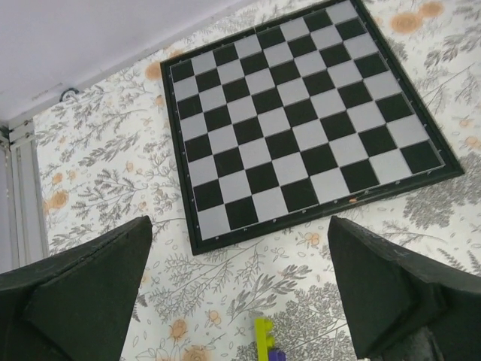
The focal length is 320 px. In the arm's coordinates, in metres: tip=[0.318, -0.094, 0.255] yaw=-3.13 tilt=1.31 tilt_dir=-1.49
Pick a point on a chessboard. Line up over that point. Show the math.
Chessboard: at (307, 138)
Going straight down, the gripper lands at: (288, 286)
Offset right in the image ≈ 0.036 m
Offset up in the image ≈ 0.174 m
Image right, in the arm's axes = (cos(yaw), sin(yaw)) = (cos(-3.13), sin(-3.13)) = (-1.000, -0.012)
Image up, in the arm's axes = (-sin(yaw), cos(yaw)) = (0.012, -1.000)
Move = offset right * image right + offset up * image up = 0.036 * (-1.000, -0.012) + 0.174 * (0.012, -1.000) = (-0.034, -0.174) m
Target = tip + move = (0.318, -0.094) + (-0.034, -0.174) = (0.284, -0.268) m
Length of the move = sqrt((-0.034)^2 + (-0.174)^2) = 0.177 m
Already lined up (within 0.02 m)? 0.177 >= 0.02, so no
